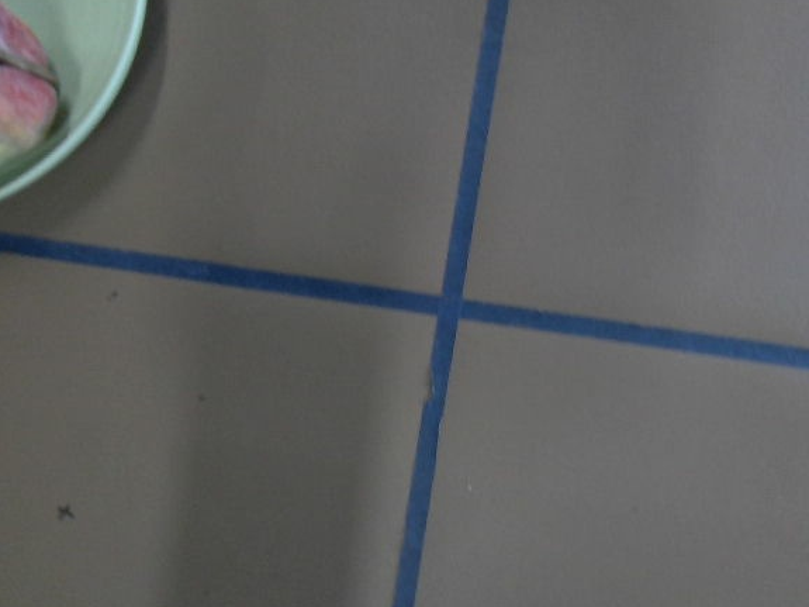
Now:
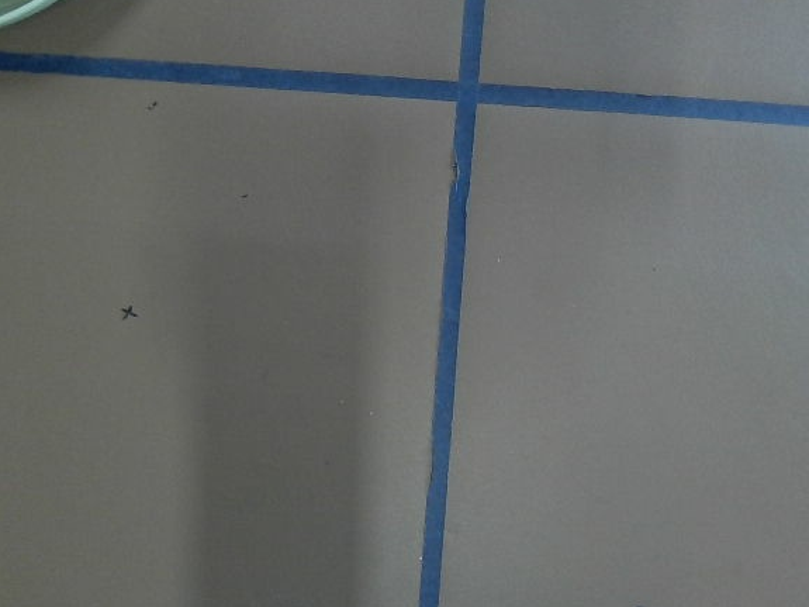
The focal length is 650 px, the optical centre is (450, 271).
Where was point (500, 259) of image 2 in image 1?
[471, 488]
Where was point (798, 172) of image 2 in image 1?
[796, 418]
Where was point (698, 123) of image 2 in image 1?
[693, 358]
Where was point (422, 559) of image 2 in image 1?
out of view
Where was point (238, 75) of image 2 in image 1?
[207, 270]
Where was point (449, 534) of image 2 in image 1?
out of view
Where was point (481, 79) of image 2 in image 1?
[465, 295]
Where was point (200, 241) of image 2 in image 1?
[150, 443]
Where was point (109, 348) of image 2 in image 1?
[42, 550]
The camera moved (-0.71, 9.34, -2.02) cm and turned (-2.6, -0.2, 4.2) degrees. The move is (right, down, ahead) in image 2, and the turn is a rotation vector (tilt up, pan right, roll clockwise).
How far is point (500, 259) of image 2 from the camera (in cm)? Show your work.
Same point in image 1: (471, 488)
Lens distortion: small
Corrected for the turn = (471, 488) rotated by (2.6, 0.2, -4.2) degrees = (488, 454)
Parallax in y = 454 − 259 = 195 px
Pixels from centre = 454 − 271 = 183 px
Depth = (focal length × move down − pixels from centre × move ahead) ÷ parallax = (650 × 9.34 − 183 × (-2.02)) ÷ 195 = (6071 − (-369.66)) ÷ 195 = 6440.66 ÷ 195 = 33.0 cm
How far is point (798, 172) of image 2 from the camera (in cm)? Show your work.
Same point in image 1: (796, 418)
Lens distortion: small
Corrected for the turn = (796, 418) rotated by (2.6, 0.2, -4.2) degrees = (805, 362)
Parallax in y = 362 − 172 = 190 px
Pixels from centre = 362 − 271 = 91 px
Depth = (focal length × move down − pixels from centre × move ahead) ÷ parallax = (650 × 9.34 − 91 × (-2.02)) ÷ 190 = (6071 − (-183.82)) ÷ 190 = 6254.82 ÷ 190 = 32.9 cm
